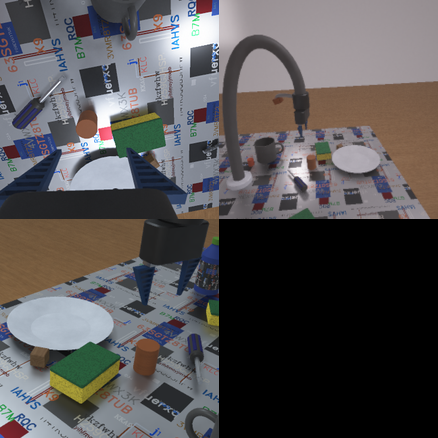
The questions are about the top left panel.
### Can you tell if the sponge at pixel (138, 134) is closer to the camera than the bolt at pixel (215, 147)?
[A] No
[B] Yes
B

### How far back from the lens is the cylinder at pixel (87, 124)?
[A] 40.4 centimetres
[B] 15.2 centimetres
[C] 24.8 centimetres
C

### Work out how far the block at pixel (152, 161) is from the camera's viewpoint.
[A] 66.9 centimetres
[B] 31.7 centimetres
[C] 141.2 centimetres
B

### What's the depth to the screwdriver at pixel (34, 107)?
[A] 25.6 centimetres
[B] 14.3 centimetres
A

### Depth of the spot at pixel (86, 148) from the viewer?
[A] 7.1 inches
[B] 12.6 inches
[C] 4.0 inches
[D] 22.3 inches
B

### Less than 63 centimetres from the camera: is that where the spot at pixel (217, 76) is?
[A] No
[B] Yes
B

